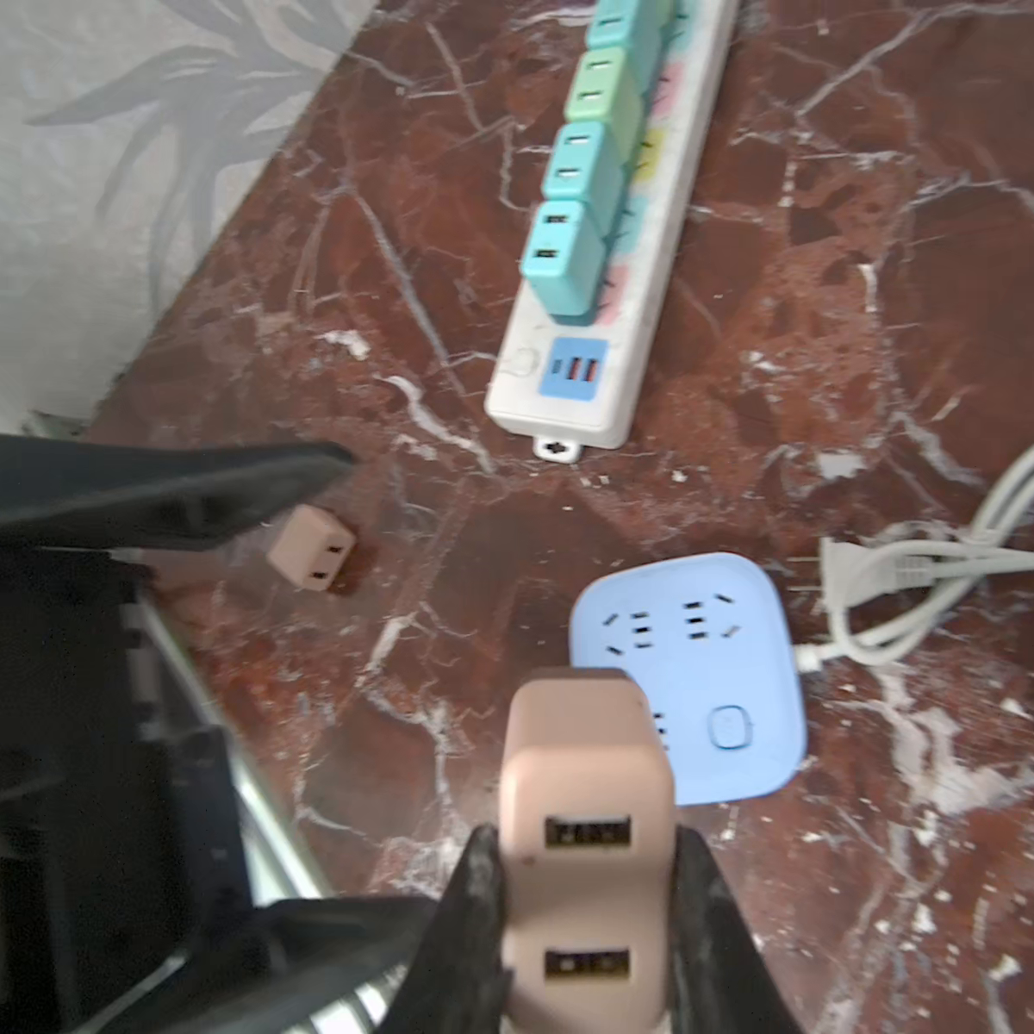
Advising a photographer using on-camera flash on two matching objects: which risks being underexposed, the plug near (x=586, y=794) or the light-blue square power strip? The light-blue square power strip.
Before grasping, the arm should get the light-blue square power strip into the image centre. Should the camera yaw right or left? Right.
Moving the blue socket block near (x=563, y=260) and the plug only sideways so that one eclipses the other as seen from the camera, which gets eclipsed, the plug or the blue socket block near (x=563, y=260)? The blue socket block.
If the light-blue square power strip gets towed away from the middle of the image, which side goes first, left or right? Right.
